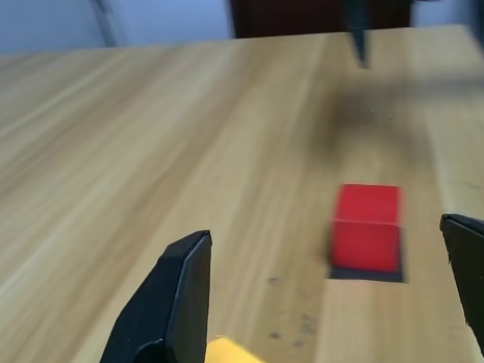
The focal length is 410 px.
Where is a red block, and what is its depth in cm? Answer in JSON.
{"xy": [365, 226], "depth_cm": 24.4}
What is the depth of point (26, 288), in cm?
28.2
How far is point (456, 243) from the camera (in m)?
0.112
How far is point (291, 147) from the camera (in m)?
0.407
